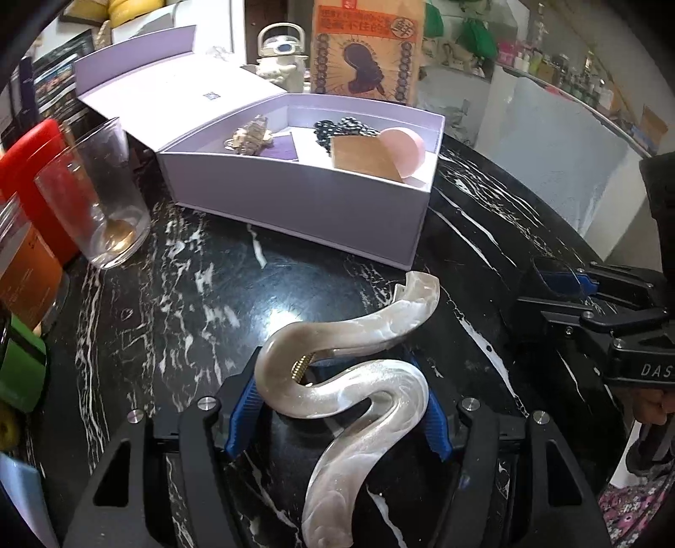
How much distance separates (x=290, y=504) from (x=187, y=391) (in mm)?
76

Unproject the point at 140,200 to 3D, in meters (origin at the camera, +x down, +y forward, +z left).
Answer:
(-0.072, 0.165, 0.167)

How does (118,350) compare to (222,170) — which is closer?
(118,350)

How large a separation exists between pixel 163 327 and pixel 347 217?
13.3cm

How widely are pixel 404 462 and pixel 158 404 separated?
12.7cm

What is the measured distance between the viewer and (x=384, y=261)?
166 millimetres

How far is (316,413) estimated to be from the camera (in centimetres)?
8.3

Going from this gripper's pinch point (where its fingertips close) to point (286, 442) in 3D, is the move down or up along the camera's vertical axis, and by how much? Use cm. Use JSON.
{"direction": "down", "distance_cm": 3.7}

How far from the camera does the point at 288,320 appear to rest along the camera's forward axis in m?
0.140

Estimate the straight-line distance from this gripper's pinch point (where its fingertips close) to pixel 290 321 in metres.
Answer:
0.031

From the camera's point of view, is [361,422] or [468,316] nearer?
[361,422]

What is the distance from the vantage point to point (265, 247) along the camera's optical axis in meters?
0.175

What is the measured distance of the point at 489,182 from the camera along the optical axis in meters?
0.261

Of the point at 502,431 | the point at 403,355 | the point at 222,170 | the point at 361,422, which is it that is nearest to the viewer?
the point at 502,431

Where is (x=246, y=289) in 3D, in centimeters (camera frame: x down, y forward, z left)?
(0.3, 15.2, 5.5)

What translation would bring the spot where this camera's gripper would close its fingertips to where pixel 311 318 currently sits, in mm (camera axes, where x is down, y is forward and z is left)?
(-16, 11, 13)

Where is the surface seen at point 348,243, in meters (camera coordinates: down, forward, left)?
(-0.027, 0.168, -0.008)

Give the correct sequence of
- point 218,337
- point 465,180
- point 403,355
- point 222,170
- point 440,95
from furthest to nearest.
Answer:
1. point 440,95
2. point 465,180
3. point 222,170
4. point 218,337
5. point 403,355

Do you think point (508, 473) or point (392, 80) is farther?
point (392, 80)

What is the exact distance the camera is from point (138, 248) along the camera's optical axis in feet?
0.562

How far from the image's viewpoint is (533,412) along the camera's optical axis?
61 mm

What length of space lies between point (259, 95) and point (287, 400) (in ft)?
1.140

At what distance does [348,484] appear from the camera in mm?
66

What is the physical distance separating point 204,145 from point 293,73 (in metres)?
0.328

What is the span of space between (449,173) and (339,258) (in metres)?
0.196

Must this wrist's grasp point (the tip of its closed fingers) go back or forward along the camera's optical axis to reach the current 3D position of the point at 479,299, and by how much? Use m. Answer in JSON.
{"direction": "forward", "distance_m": 0.022}

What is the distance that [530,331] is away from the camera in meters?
0.112
